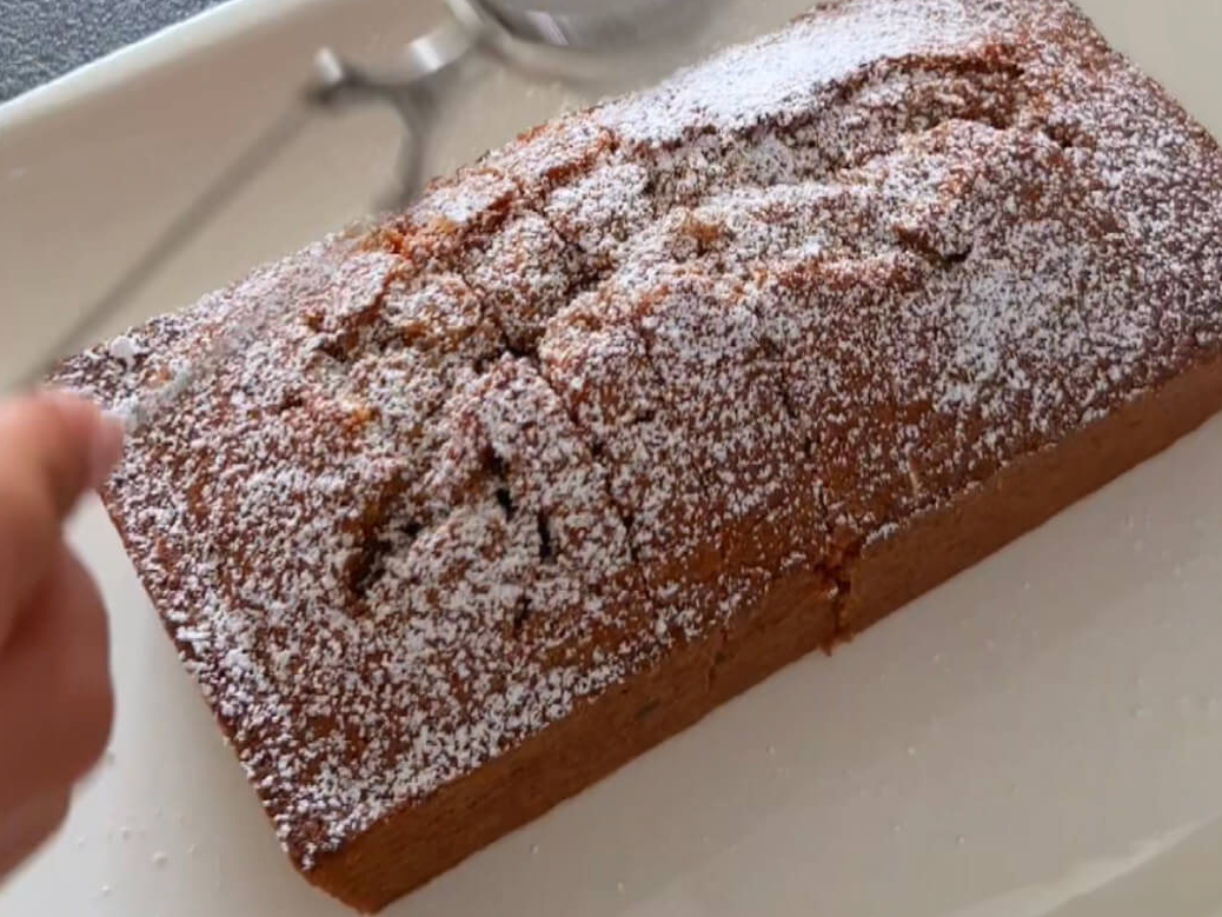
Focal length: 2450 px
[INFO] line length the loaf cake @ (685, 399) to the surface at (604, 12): 8.4 cm
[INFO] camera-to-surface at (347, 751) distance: 47.5 cm
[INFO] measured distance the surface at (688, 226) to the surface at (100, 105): 15.8 cm
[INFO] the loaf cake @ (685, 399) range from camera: 49.4 cm
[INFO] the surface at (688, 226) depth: 50.9 cm
